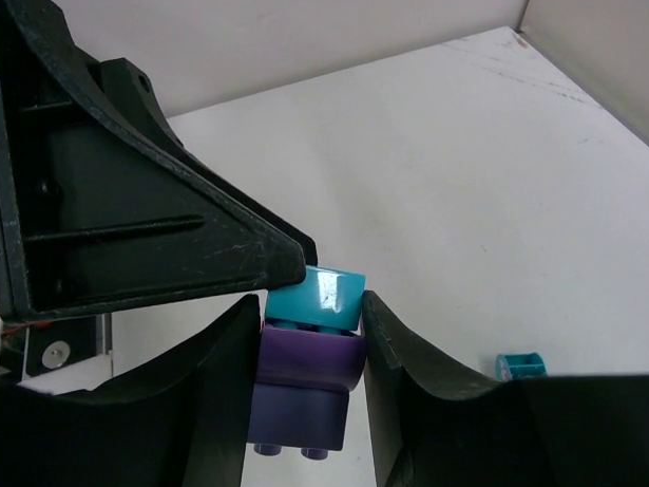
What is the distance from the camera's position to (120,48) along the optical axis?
58.3cm

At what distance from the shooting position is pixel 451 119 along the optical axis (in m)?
0.60

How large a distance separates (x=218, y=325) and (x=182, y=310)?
38.1cm

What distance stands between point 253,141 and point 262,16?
0.595 ft

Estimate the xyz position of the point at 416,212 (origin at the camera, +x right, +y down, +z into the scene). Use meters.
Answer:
(0.112, -0.037, 0.508)

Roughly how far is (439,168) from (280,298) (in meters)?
0.46

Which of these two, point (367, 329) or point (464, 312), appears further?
point (464, 312)

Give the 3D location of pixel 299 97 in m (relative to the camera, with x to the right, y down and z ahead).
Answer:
(-0.040, -0.230, 0.660)

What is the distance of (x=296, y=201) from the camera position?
1.763 feet

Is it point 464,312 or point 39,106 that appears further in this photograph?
point 464,312

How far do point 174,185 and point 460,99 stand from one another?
0.59 m

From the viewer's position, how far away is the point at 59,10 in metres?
0.13

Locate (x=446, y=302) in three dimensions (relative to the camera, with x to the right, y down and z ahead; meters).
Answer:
(0.129, 0.062, 0.437)

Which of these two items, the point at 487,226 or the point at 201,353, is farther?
the point at 487,226

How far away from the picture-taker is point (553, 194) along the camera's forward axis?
0.51 m

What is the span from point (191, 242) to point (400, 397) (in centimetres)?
8.5

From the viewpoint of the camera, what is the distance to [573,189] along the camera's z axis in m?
0.51

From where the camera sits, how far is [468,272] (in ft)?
1.49

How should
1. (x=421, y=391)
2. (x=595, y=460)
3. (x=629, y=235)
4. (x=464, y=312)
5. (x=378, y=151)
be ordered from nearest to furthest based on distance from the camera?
(x=595, y=460)
(x=421, y=391)
(x=464, y=312)
(x=629, y=235)
(x=378, y=151)

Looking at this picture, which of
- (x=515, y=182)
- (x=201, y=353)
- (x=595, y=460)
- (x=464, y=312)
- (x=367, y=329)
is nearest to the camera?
(x=595, y=460)

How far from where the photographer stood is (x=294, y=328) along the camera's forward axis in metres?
0.13

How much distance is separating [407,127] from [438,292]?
0.27 m

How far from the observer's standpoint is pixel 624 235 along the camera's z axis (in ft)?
1.52
